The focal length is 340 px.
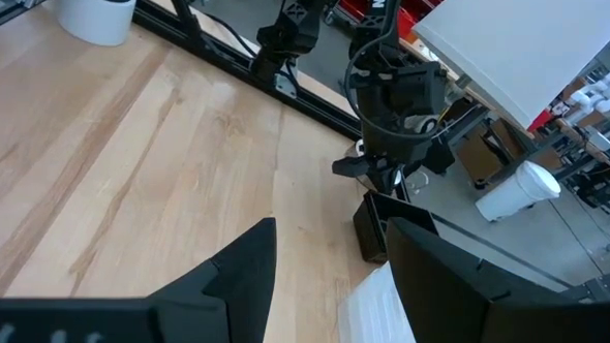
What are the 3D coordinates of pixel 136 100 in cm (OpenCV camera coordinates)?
(-24.4, -10.3, 48.0)

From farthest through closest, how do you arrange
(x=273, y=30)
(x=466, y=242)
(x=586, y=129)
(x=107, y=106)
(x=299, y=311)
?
(x=586, y=129), (x=466, y=242), (x=273, y=30), (x=107, y=106), (x=299, y=311)

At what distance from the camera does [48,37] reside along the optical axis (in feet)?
1.51

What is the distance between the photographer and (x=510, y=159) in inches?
134.38

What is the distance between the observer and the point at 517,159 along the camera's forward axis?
10.846 feet

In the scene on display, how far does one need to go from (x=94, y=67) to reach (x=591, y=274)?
4.92 m

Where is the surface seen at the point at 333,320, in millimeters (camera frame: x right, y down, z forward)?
(36, 192, 429)

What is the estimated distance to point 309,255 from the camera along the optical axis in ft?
1.57

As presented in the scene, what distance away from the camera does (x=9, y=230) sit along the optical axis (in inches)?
11.51

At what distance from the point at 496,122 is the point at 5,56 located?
159.03 inches

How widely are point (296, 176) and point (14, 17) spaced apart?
1.510 ft

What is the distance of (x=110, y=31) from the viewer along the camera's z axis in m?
0.50

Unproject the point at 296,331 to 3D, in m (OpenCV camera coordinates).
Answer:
(-0.011, 0.187, 0.390)

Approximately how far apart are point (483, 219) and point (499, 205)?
210 millimetres

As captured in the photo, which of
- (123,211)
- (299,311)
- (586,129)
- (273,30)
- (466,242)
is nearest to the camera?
(123,211)

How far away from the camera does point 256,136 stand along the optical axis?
1.924ft

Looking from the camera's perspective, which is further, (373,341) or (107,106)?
(107,106)

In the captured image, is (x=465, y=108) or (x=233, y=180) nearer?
(x=233, y=180)

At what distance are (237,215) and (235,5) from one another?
3144 mm

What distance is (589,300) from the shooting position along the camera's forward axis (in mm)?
2068

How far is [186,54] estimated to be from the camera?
62.5cm

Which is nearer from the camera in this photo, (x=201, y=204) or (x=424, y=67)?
(x=201, y=204)

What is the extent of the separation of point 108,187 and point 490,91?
50.6 cm
